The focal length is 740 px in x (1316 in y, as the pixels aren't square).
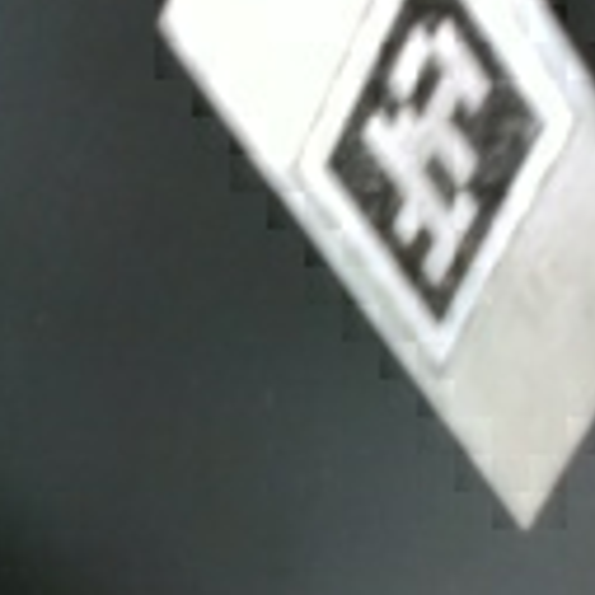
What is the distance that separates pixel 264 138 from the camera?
3.73 inches

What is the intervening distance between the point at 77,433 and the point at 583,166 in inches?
3.56

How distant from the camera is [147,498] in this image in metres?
0.138

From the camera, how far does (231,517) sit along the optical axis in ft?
0.455

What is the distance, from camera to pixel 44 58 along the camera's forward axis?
0.406ft

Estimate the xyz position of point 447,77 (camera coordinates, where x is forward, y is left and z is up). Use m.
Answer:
(0.092, -0.019, 0.016)

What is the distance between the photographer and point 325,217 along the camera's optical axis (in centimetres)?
9.6

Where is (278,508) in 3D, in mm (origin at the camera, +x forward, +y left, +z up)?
(138, 3, -22)

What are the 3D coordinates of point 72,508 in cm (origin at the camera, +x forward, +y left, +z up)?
(13.9, 4.1, -2.2)

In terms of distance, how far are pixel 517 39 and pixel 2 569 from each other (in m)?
0.107

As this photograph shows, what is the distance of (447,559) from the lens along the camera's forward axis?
0.139 m

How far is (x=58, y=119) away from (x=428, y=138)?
0.064 metres

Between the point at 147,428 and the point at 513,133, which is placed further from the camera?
the point at 147,428

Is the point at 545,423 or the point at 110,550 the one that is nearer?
the point at 545,423

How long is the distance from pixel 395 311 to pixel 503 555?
55 mm

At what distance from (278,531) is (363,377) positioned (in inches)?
0.93

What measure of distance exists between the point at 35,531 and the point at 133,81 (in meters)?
0.052

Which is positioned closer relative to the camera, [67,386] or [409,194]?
[409,194]

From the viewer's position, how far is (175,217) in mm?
128

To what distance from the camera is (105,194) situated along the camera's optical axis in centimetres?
12.8

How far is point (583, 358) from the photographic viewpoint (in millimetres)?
97
